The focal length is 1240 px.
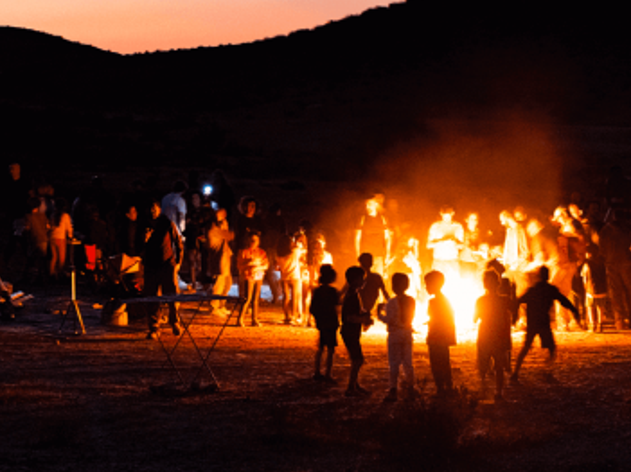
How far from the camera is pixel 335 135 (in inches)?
2322

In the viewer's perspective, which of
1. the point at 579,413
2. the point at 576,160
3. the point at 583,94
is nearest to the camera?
the point at 579,413

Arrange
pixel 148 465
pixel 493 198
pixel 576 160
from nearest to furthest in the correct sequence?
pixel 148 465 < pixel 493 198 < pixel 576 160

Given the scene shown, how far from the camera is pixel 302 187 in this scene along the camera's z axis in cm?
4034

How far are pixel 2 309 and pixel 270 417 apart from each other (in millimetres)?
6506

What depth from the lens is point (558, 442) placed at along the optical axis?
1033cm

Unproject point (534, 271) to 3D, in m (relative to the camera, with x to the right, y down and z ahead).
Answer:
(2.49, 0.41, 14.20)

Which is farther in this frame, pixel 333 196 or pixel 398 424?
pixel 333 196

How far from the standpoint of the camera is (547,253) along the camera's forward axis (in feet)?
51.0

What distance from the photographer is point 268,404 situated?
11.5m

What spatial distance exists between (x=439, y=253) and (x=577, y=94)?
58.4 m

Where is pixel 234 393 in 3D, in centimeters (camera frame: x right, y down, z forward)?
(-78, 152, 1204)

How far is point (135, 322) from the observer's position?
16462 millimetres

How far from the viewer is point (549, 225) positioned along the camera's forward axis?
15.7m

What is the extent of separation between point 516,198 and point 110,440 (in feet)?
93.7

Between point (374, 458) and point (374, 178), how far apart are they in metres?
35.6

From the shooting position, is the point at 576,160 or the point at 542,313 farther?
the point at 576,160

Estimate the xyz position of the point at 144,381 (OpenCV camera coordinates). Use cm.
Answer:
(-173, 147, 1266)

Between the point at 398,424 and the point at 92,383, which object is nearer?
the point at 398,424

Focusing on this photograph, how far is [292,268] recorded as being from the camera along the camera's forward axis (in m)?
17.6

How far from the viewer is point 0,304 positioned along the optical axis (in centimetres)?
1624

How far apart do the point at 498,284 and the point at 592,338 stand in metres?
4.45

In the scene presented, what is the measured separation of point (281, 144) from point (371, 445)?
46.5 m
